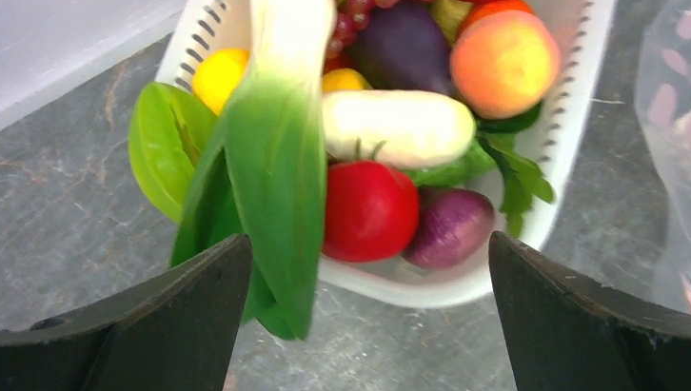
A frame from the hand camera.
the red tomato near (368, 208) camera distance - 10.1 in
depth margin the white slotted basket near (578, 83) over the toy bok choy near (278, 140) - 1.8 in
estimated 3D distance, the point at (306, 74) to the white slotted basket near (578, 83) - 7.0 in
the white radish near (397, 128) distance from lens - 10.9 in
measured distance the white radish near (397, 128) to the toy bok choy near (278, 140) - 3.7 in
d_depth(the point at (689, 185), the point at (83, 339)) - 11.9 in
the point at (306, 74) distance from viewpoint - 9.9 in
